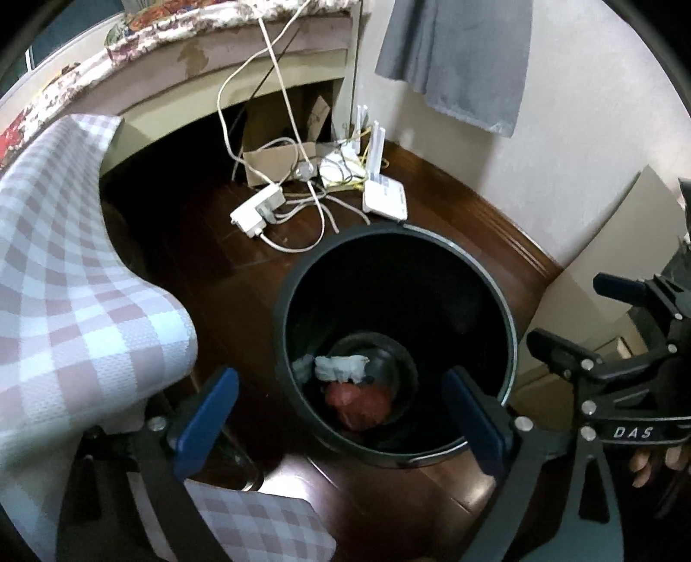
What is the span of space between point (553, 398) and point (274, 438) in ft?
1.539

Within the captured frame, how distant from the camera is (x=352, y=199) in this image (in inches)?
25.73

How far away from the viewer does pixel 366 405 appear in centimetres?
37.3

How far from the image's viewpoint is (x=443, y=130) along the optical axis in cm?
55.4

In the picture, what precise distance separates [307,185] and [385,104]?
350 millimetres

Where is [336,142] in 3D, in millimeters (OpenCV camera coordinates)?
(-5, -499, 763)

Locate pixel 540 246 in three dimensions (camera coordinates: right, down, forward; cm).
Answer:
(52.5, -12.4, 52.9)

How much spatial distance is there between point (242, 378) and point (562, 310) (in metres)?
0.608

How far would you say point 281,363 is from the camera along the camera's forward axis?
8.24 inches

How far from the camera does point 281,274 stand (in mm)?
536

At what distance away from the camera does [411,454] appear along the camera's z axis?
0.171 metres

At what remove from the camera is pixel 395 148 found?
706 mm

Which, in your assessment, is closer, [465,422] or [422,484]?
[465,422]

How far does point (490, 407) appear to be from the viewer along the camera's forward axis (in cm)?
7.4

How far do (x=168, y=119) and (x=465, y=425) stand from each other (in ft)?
2.072

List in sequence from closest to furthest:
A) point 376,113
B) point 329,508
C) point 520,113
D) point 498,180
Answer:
point 329,508 → point 520,113 → point 498,180 → point 376,113

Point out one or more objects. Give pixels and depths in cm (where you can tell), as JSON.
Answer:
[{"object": "power strip", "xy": [258, 210], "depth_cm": 56.8}, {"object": "red crumpled bag", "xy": [361, 404], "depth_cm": 37.3}, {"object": "checked cloth", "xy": [73, 294]}, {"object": "white paper wad", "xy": [341, 367], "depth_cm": 40.4}, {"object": "router", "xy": [385, 200], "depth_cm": 61.0}, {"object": "round black bin", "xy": [509, 329], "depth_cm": 22.8}]

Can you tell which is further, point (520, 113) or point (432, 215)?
point (432, 215)
